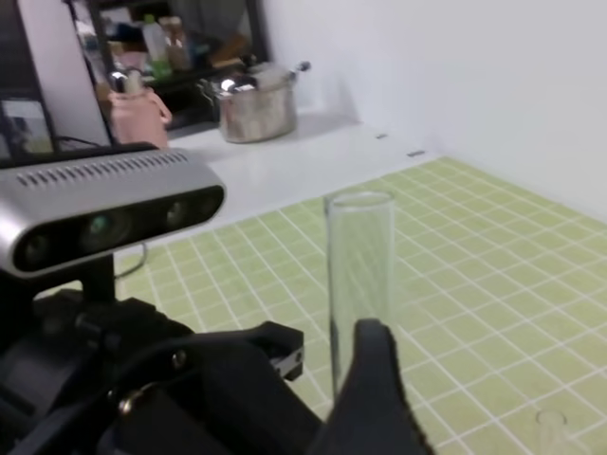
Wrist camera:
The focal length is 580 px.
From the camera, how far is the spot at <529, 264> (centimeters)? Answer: 71.7 cm
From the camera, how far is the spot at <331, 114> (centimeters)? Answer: 148.3 cm
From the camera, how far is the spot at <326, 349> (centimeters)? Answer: 62.8 cm
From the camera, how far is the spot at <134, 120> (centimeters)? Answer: 125.8 cm
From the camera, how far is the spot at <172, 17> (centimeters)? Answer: 196.1 cm
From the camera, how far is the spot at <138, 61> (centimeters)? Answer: 197.0 cm
